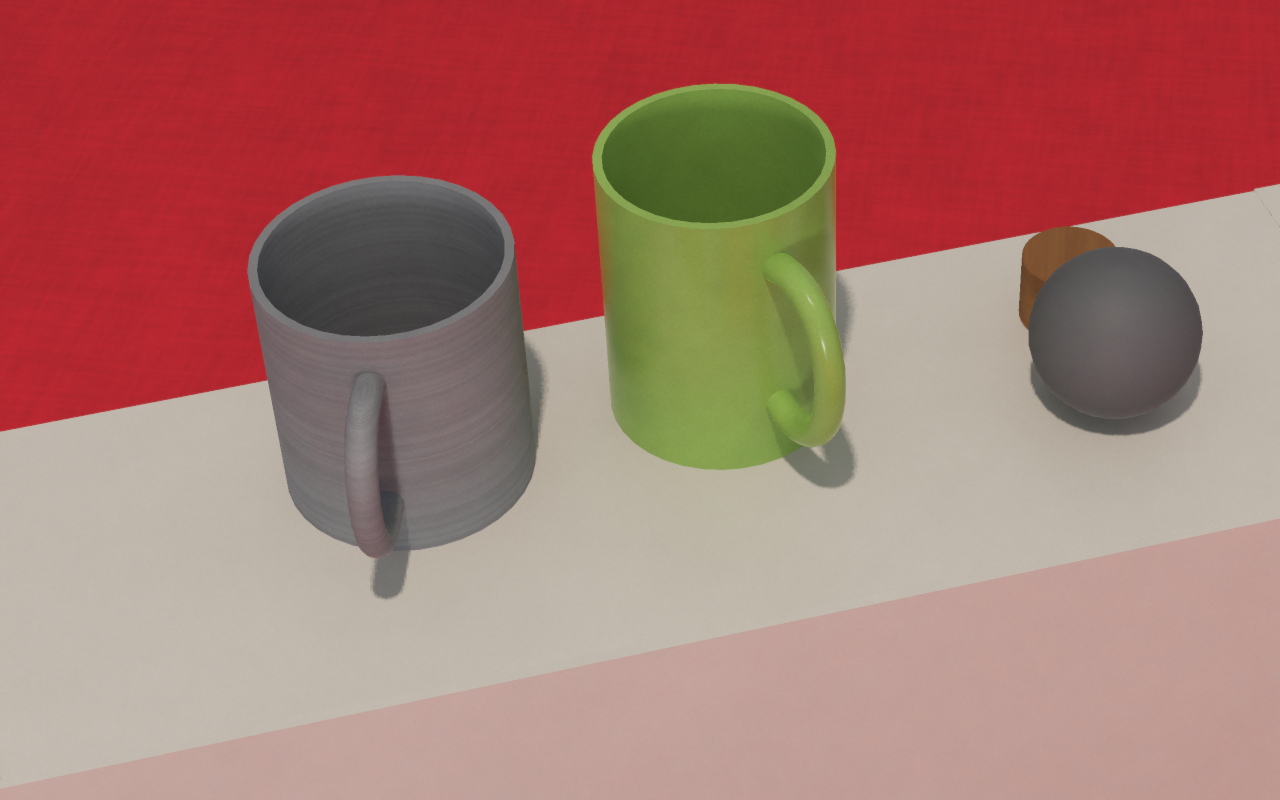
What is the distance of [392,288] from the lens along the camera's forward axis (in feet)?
2.917

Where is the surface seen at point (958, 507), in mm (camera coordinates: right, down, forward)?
(103, 35, 860)

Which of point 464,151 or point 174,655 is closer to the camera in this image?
point 174,655

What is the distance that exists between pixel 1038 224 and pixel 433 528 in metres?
0.851

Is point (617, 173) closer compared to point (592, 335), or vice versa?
point (617, 173)

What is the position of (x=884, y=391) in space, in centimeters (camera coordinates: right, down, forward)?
(8.3, -0.3, 90.4)

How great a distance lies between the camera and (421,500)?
84.4 cm

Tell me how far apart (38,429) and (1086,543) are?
0.356 metres

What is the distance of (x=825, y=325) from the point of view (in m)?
0.810

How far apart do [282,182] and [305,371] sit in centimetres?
90.5

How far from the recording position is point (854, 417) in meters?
0.895

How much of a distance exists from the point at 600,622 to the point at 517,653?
0.028 meters

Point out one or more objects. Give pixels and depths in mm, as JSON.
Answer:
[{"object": "ball", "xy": [1115, 332], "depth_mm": 850}]

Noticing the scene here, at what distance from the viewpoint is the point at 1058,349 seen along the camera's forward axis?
2.821 ft

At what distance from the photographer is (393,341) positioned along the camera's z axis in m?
0.800

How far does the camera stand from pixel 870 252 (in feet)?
5.313

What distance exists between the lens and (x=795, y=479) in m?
0.874

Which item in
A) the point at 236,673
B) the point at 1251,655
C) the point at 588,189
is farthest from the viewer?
the point at 588,189
